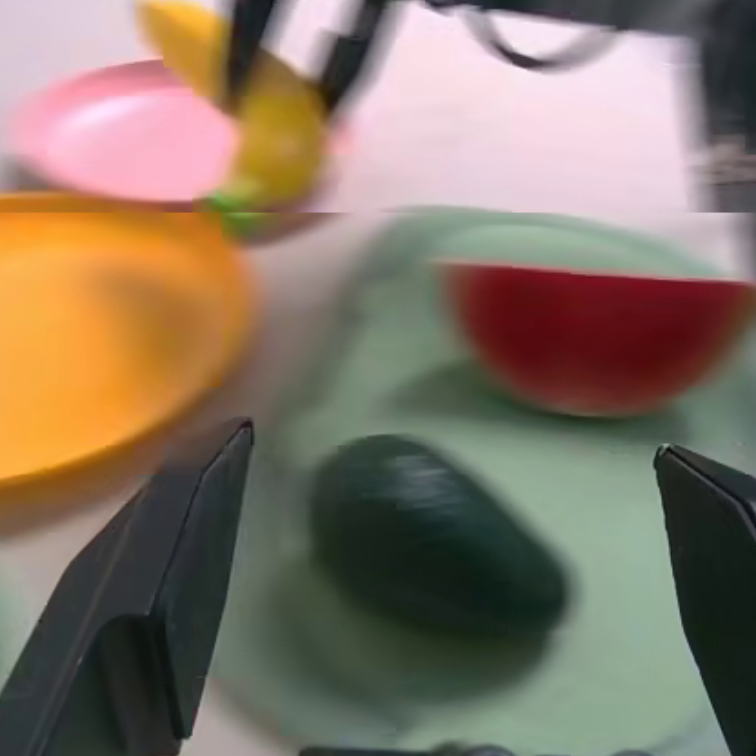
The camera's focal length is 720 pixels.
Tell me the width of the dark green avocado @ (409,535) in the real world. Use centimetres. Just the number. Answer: 4.7
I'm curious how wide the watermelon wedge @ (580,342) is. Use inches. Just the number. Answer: 2.4
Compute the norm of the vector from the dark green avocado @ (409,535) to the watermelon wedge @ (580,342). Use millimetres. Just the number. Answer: 130
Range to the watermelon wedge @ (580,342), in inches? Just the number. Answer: 11.4
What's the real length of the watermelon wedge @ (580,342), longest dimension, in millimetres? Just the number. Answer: 110
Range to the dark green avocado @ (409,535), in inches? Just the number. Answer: 8.0
